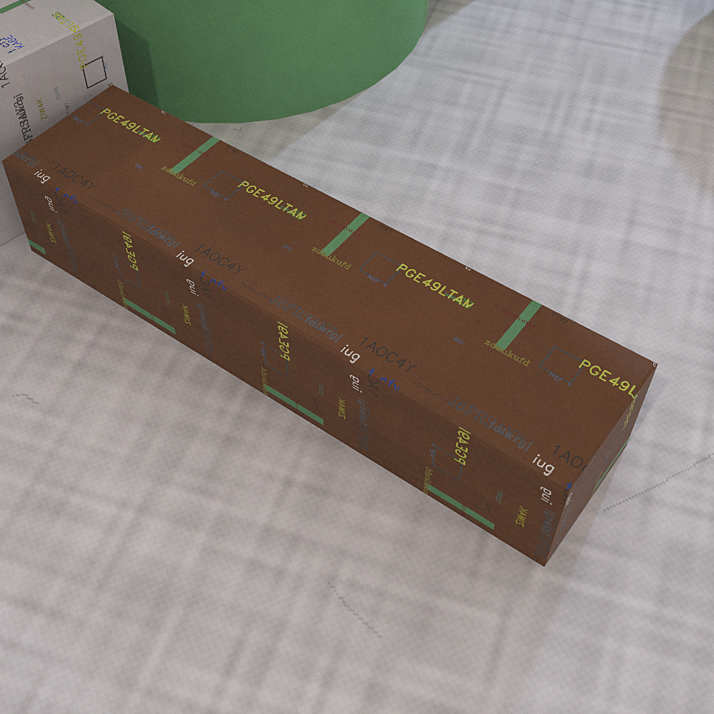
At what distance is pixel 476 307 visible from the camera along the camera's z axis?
0.276 metres

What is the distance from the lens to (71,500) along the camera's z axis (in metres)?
0.283

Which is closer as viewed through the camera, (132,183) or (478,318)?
(478,318)

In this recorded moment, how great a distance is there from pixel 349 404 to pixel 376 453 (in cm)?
1.8

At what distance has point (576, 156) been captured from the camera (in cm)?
37.7

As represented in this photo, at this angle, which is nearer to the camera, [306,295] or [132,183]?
[306,295]

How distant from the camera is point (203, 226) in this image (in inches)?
11.58

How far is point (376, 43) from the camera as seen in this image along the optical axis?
15.23 inches

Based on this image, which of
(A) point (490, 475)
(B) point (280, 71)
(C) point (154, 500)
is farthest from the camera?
(B) point (280, 71)

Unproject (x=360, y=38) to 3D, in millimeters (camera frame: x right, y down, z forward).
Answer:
(1, -118, 379)

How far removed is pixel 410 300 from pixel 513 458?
55 millimetres

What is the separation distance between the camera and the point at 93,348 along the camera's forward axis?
0.317m

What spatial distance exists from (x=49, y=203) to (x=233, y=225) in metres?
0.060

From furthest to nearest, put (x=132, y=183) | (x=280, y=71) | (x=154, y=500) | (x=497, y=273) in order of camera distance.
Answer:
(x=280, y=71) > (x=497, y=273) > (x=132, y=183) > (x=154, y=500)

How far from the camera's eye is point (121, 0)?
1.149ft

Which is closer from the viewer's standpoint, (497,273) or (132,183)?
(132,183)

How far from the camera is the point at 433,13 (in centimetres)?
43.3

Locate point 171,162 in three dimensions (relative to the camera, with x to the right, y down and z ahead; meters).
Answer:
(-0.056, -0.059, 0.311)

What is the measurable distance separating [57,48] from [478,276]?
0.485ft

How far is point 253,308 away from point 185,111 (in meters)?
0.137

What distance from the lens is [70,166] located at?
31.0 centimetres

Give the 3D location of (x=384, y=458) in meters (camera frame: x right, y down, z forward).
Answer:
(0.008, 0.028, 0.286)

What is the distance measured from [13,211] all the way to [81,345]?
0.057 meters
